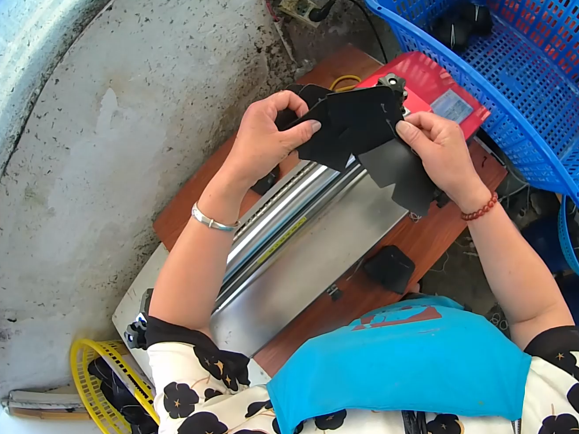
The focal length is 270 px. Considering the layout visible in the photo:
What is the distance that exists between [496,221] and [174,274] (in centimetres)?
35.6

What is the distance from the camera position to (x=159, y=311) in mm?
269

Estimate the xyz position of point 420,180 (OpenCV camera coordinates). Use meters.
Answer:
(0.150, -0.045, 0.286)

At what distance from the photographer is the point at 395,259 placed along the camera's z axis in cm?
55.0

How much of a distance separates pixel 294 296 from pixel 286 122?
0.374 m

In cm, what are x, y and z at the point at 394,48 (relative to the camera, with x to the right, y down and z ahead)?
(34.8, -62.7, 79.5)

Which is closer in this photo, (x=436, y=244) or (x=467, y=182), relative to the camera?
(x=467, y=182)

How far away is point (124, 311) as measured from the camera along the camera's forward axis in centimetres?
73.1

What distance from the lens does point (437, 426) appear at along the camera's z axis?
120 millimetres

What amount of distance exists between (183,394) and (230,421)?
5.2 cm

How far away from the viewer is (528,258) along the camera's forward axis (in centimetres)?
22.0

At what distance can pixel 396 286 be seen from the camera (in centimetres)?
52.7

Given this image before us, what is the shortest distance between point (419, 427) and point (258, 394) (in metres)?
0.163

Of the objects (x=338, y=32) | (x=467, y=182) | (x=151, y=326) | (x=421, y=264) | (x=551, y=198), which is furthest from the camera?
(x=551, y=198)

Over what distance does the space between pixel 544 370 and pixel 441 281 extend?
4.074 ft

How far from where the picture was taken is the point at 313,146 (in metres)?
0.322

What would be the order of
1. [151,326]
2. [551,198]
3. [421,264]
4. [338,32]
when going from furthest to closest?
[551,198], [338,32], [421,264], [151,326]

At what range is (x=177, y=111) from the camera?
569mm

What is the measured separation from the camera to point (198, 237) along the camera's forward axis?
0.905ft

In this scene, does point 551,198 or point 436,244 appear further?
point 551,198

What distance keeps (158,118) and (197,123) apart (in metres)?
0.122

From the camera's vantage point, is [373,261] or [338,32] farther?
[338,32]

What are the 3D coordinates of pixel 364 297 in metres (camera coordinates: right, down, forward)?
(0.161, 0.178, 0.561)
